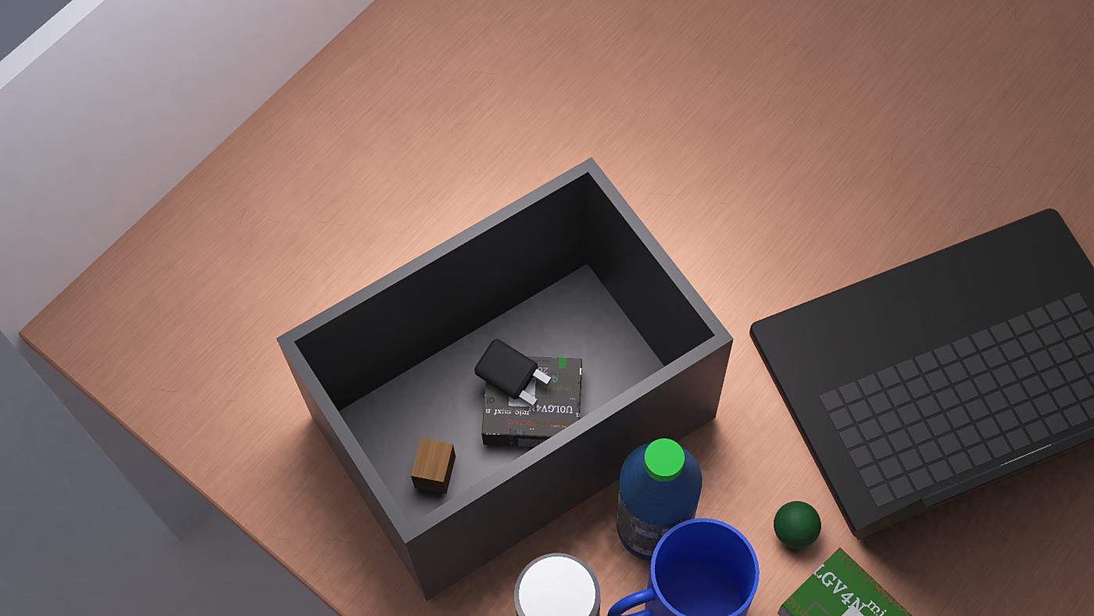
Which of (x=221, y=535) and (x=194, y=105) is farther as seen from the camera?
(x=221, y=535)

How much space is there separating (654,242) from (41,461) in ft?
3.729

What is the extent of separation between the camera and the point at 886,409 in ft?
4.240

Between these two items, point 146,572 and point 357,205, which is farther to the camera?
point 146,572

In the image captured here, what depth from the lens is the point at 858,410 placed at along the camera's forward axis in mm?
1292

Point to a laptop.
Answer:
[942, 370]

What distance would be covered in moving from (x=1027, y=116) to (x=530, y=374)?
0.566m

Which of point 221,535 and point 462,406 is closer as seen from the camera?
point 462,406

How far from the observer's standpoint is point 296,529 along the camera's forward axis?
1.269m

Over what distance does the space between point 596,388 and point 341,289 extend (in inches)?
10.14

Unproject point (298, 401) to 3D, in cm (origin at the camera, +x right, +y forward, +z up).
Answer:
(-22.3, 132.1, -8.4)

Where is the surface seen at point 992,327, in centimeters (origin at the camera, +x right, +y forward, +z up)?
(40.1, 132.4, -1.8)

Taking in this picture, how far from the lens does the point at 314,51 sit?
1.477m

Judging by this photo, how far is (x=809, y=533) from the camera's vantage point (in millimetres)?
1223

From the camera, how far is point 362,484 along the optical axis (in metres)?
1.173

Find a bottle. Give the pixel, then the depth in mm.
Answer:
(656, 494), 1129 mm

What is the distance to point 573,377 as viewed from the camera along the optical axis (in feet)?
4.236

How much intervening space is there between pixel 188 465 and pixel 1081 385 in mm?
791

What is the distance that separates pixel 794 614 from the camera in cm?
119.9
